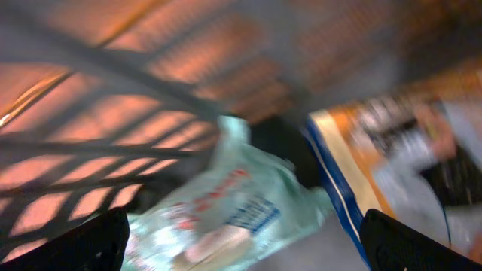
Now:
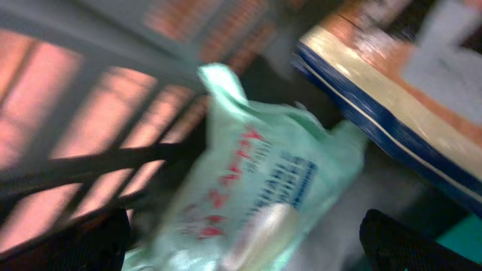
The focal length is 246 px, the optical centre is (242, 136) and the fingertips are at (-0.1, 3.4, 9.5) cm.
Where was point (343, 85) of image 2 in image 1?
[329, 162]
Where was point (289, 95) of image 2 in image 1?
[288, 151]
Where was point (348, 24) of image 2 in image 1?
[347, 120]
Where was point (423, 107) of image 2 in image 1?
[379, 205]
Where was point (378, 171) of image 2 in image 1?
[333, 237]
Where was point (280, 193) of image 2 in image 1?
[243, 221]
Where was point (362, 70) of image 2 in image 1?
[346, 157]
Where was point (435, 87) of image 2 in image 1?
[391, 194]
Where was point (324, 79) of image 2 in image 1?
[317, 151]
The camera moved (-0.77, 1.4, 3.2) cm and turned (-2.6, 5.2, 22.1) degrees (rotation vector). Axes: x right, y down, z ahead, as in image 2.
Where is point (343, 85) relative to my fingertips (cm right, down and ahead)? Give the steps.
In image 1: (329, 162)
Lens distortion: small
Without the rotation = (329, 162) rotated by (2.6, -5.2, -22.1) degrees = (306, 121)
Parallax in x = 306 - 343 = -37 px
Pixels from centre = 306 - 242 = 64 px
Depth = (focal length · move right - pixels from centre · move ahead) / parallax = (246 · (-0.77) - 64 · 3.2) / (-37) = (-189.42 - 204.8) / (-37) = -394.22 / (-37) = 10.7 cm
Right of the camera = (x - centre x) · depth / focal length = (343 - 242) · 10.7 / 246 = 4.4 cm
Down from the camera = (y - centre y) · depth / focal length = (85 - 136) · 10.7 / 246 = -2.2 cm
From the fingertips = (right, down, depth) - fingertips = (4.4, -2.2, 10.7) - (-0.1, 3.4, 9.5) = (4.5, -5.6, 1.2) cm
Between the fingers? no
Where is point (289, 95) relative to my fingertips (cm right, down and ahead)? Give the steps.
In image 1: (288, 151)
Lens distortion: small
Without the rotation = (288, 151) rotated by (2.6, -5.2, -22.1) degrees = (266, 126)
Parallax in y = 126 - 95 = 31 px
Pixels from centre = 126 - 136 = -10 px
Depth = (focal length · move down - pixels from centre · move ahead) / parallax = (246 · 1.4 - (-10) · 3.2) / 31 = (344.4 - (-32)) / 31 = 376.4 / 31 = 12.1 cm
Right of the camera = (x - centre x) · depth / focal length = (289 - 242) · 12.1 / 246 = 2.3 cm
Down from the camera = (y - centre y) · depth / focal length = (95 - 136) · 12.1 / 246 = -2.0 cm
From the fingertips = (right, down, depth) - fingertips = (2.3, -2.0, 12.1) - (-0.1, 3.4, 9.5) = (2.4, -5.4, 2.6) cm
Between the fingers? no
